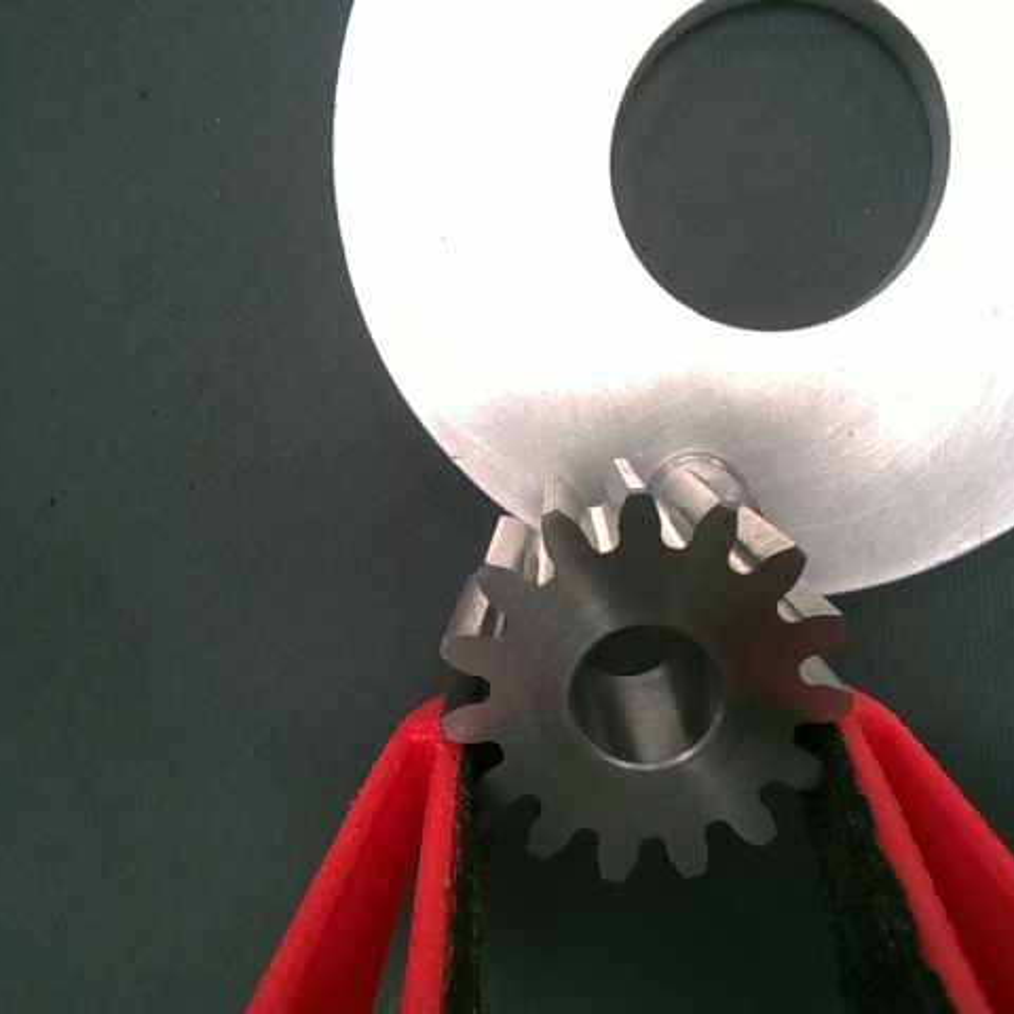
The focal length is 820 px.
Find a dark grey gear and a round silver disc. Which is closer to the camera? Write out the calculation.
Dark grey gear: at (607, 696), depth ≈ 9.3 cm
Round silver disc: at (898, 432), depth ≈ 12.7 cm
Compare the depths: 9.3 < 12.7
Closer: dark grey gear
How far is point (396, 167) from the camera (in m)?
0.124
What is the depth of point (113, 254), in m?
0.136
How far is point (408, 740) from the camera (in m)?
0.083
